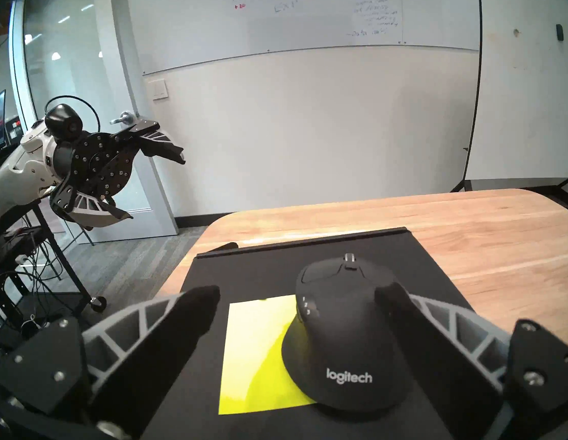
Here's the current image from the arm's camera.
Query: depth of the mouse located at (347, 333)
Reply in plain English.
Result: Roughly 10.5 cm.
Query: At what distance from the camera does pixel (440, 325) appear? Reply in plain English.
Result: Estimated at 6.7 cm.
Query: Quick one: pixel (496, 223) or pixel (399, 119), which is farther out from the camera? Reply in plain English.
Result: I think pixel (399, 119).
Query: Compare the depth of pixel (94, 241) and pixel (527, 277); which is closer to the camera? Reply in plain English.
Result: Should be pixel (527, 277).
